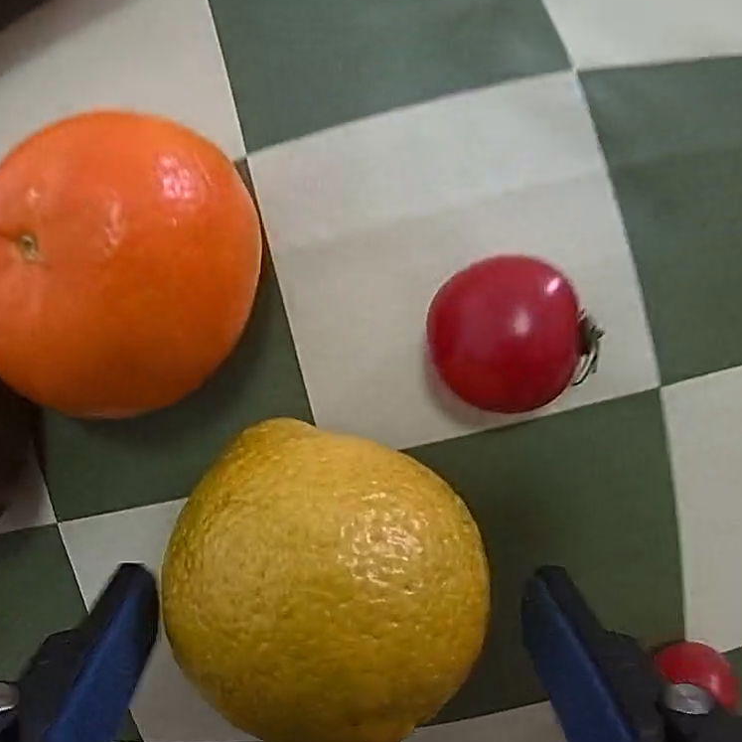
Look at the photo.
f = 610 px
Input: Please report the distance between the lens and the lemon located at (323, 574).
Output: 0.086 meters.
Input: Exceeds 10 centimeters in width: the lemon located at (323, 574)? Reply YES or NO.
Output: NO.
